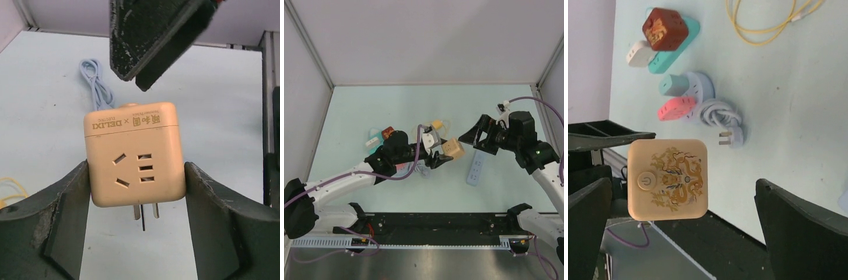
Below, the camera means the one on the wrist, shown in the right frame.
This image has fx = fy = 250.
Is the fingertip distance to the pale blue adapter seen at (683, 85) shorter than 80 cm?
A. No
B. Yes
B
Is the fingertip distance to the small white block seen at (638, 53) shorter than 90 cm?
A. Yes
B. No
A
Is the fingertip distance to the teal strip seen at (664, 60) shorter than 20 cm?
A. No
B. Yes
A
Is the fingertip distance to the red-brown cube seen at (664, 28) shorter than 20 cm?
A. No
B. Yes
A
